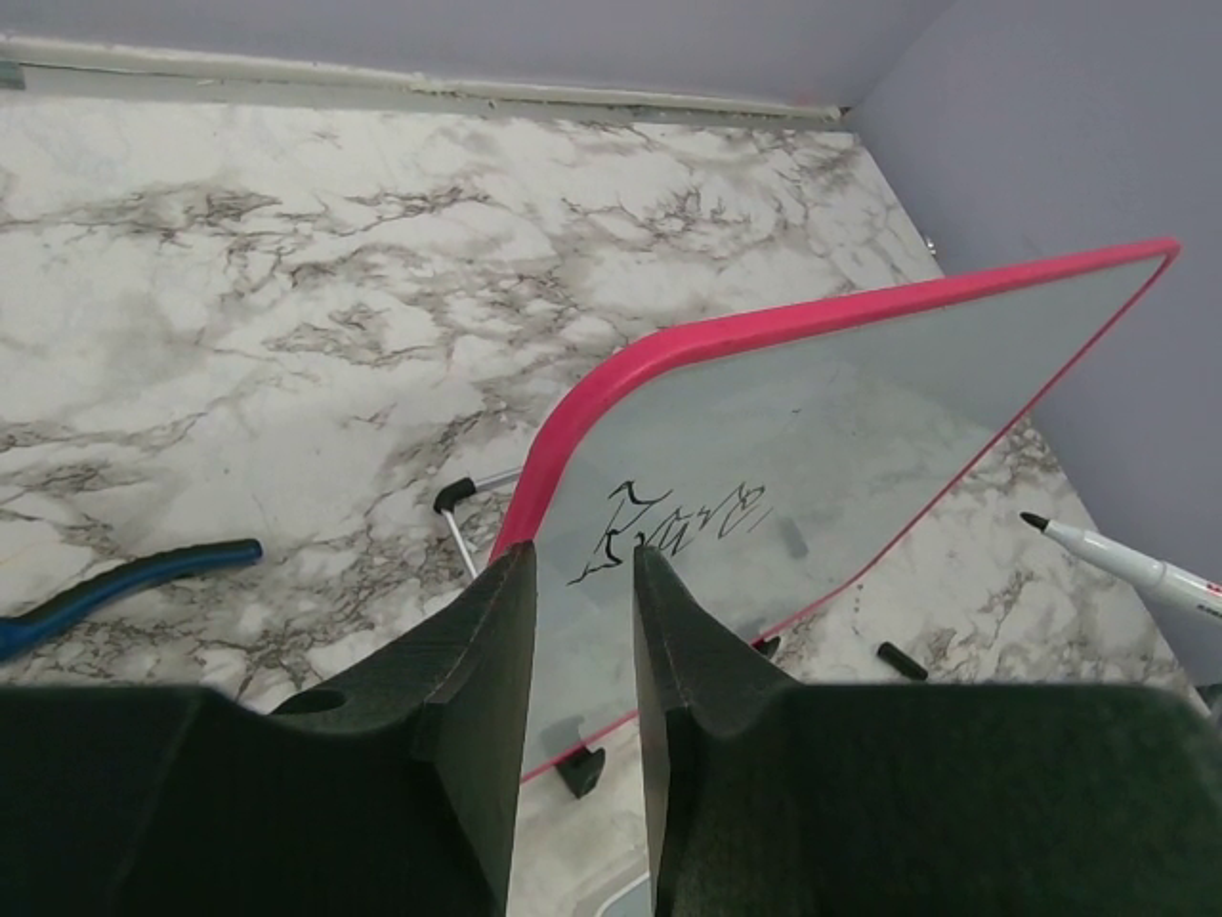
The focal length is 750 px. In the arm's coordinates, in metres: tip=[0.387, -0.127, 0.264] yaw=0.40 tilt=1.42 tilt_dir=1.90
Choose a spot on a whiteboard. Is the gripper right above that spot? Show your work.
Whiteboard: pixel (774, 444)
Where the gripper would land: (343, 752)
Gap right in the image ≈ 0.061 m
Gap up in the image ≈ 0.050 m
Image right, in the arm's axes = (cos(yaw), sin(yaw)) = (cos(0.40), sin(0.40)) = (0.921, 0.389)
Image up, in the arm's axes = (-sin(yaw), cos(yaw)) = (-0.389, 0.921)
Move = gap right × image right + gap up × image up = 0.061 × (0.921, 0.389) + 0.050 × (-0.389, 0.921) = (0.037, 0.070) m
Target = tip + move = (0.387, -0.127) + (0.037, 0.070) = (0.424, -0.057) m
Distance to move = √(0.037² + 0.070²) = 0.079 m
Lined up (within 0.02 m)? 0.079 ≥ 0.02, so no
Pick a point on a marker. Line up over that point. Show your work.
Marker: pixel (1169, 583)
Where the gripper would land: (343, 752)
Gap right in the image ≈ 0.153 m
Gap up in the image ≈ 0.012 m
Image right, in the arm's axes = (cos(yaw), sin(yaw)) = (cos(0.40), sin(0.40)) = (0.921, 0.389)
Image up, in the arm's axes = (-sin(yaw), cos(yaw)) = (-0.389, 0.921)
Move = gap right × image right + gap up × image up = 0.153 × (0.921, 0.389) + 0.012 × (-0.389, 0.921) = (0.136, 0.071) m
Target = tip + move = (0.387, -0.127) + (0.136, 0.071) = (0.523, -0.056) m
Distance to move = √(0.136² + 0.071²) = 0.153 m
Lined up to begin with (within 0.02 m)? 0.153 ≥ 0.02, so no
